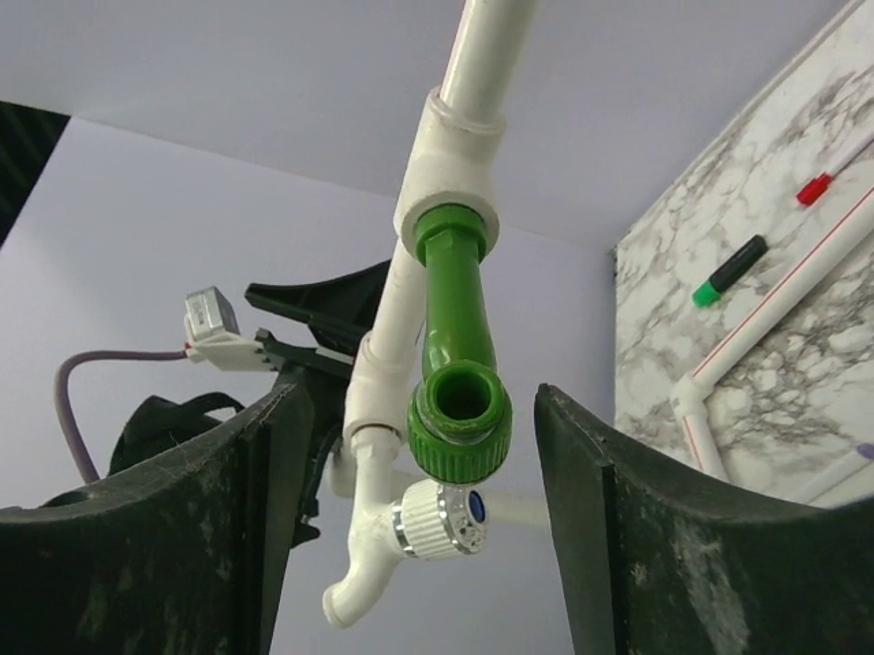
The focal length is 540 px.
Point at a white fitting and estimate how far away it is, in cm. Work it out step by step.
Position in the image: (374, 549)
Endpoints: (354, 623), (390, 431)
Size in the image = sqrt((390 - 354)^2 + (623 - 431)^2) = 195 px
Actual size ≈ 9.5 cm
Depth = focal length * actual size / size in the image = 540 * 9.5 / 195 = 26.3 cm
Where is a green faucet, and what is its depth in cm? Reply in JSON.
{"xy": [459, 415], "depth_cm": 14.5}
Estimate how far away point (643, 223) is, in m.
0.849
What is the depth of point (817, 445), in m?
0.451
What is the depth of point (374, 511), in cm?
26.3
